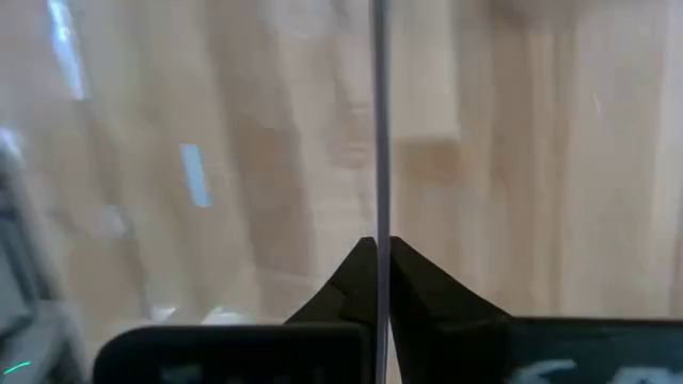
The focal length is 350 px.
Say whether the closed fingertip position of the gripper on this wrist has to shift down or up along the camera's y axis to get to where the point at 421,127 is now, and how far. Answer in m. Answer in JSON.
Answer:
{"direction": "up", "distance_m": 0.053}

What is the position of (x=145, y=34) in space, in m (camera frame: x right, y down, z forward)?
(-0.124, -0.096, 0.209)

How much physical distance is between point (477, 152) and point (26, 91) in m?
0.306

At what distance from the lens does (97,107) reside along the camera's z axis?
230 millimetres

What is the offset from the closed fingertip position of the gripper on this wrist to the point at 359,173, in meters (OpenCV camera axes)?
(-0.005, -0.029, 0.089)

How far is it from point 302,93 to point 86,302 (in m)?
0.256

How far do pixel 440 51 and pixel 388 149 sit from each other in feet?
0.183

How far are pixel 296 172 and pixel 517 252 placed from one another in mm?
133

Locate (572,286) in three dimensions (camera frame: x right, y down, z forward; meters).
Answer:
(0.121, 0.051, 0.185)

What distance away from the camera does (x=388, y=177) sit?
19.5cm

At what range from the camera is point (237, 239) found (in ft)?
0.754

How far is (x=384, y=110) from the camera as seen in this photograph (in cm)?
18.6

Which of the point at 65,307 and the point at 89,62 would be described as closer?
the point at 89,62

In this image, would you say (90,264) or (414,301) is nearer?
(414,301)

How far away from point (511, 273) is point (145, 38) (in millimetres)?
257

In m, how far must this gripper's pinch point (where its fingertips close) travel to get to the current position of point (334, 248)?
0.108

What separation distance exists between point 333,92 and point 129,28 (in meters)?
0.136

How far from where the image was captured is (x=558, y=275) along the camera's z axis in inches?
7.30

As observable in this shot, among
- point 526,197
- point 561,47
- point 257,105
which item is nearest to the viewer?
point 561,47

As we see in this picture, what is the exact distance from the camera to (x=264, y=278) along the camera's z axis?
233 millimetres

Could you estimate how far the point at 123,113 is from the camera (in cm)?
22.7

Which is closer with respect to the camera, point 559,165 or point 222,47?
point 559,165

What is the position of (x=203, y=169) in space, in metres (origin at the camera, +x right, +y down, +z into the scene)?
(-0.094, -0.015, 0.222)

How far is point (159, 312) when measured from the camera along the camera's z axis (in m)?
0.264

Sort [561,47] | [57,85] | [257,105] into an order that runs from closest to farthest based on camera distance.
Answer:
[561,47]
[257,105]
[57,85]

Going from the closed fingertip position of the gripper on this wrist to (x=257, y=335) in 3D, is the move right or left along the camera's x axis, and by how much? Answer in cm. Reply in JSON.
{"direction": "left", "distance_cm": 2.0}

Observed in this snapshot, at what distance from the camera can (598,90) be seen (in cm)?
16.0
